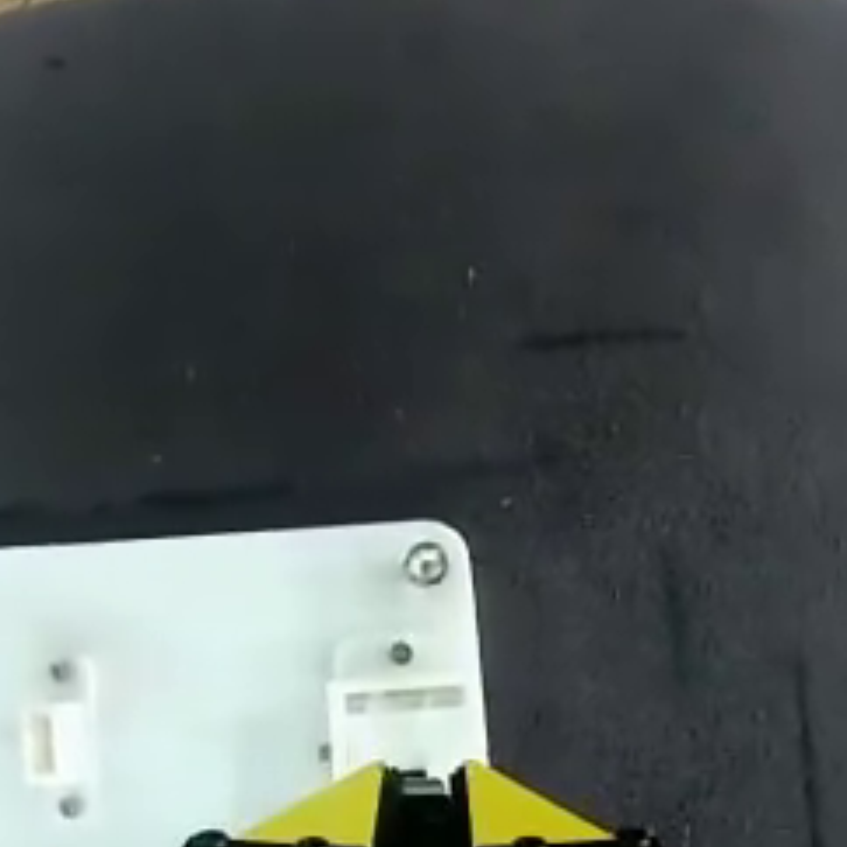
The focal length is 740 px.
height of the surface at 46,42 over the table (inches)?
0.0 inches
